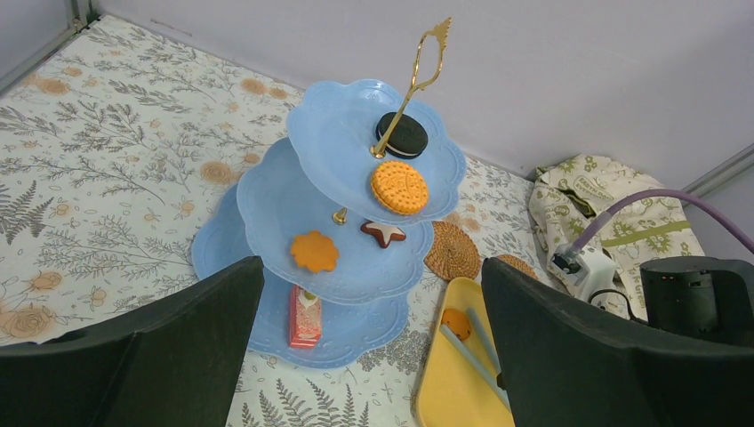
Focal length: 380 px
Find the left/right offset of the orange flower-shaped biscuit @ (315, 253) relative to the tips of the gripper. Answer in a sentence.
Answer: The side offset from the fingertips to the orange flower-shaped biscuit @ (315, 253) works out to 5.5 centimeters to the left.
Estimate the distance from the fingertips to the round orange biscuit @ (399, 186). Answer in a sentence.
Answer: The gap between the jaw tips and the round orange biscuit @ (399, 186) is about 15.4 centimeters.
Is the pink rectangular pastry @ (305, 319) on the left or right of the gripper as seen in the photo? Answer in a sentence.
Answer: Aligning the TCP with the pink rectangular pastry @ (305, 319) requires a shift to the left.
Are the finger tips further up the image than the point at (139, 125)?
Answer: No.
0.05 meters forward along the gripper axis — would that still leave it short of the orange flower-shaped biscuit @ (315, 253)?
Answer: yes
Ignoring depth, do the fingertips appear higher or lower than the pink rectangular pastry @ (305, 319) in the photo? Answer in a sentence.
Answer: In the photo, the fingertips appear higher than the pink rectangular pastry @ (305, 319).
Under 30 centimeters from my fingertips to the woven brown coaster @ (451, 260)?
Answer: no
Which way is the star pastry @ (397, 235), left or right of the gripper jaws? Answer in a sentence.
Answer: Measured against the claw, the star pastry @ (397, 235) lies right.
